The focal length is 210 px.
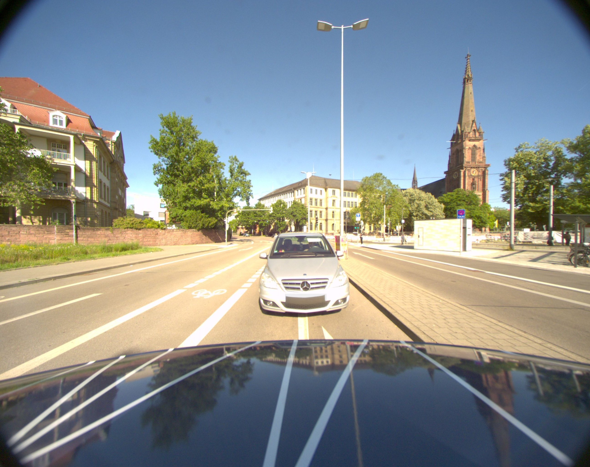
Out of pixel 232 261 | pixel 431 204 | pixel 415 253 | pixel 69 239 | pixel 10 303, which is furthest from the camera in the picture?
pixel 431 204

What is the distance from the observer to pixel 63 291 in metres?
6.75

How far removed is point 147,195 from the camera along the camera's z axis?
75.5 meters

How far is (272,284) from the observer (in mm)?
3704

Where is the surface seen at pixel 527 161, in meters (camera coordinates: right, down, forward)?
(48.75, -15.51, 43.58)

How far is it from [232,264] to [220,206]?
22.4m

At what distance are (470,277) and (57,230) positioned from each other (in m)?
31.3

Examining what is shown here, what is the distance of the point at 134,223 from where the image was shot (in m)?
23.6

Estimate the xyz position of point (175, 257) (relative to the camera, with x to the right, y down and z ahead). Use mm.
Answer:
(-9229, 1618, 15859)

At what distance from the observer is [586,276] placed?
8036 millimetres

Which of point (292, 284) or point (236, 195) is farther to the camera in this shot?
point (236, 195)

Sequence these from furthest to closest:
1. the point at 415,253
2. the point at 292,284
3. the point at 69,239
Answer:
the point at 69,239
the point at 415,253
the point at 292,284

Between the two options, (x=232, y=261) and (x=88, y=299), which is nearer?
(x=88, y=299)

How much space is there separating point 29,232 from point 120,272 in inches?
674

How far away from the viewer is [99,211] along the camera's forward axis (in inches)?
1204

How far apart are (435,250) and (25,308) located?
2360 cm

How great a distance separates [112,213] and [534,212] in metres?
81.6

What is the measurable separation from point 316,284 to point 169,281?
6.71m

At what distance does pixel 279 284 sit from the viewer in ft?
12.0

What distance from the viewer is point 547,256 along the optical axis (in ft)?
47.4

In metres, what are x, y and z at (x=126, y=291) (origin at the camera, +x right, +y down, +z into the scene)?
(-5.38, 1.75, 6.56)

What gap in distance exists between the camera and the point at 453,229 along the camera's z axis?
17445 mm

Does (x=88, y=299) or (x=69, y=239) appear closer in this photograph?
(x=88, y=299)
